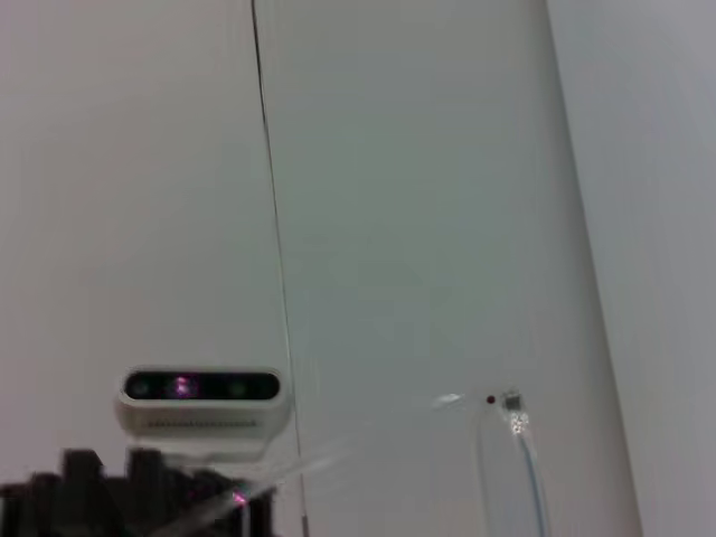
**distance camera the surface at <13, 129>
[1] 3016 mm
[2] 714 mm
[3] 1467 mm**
2

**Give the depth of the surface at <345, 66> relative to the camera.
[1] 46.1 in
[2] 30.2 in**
2

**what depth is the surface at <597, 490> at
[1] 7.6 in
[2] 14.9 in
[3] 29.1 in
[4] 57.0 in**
3

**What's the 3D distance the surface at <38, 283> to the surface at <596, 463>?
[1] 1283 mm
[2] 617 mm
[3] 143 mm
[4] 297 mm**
2

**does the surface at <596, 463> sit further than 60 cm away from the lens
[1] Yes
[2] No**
1

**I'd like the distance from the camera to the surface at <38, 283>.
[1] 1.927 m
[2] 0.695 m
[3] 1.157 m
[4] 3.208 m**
2

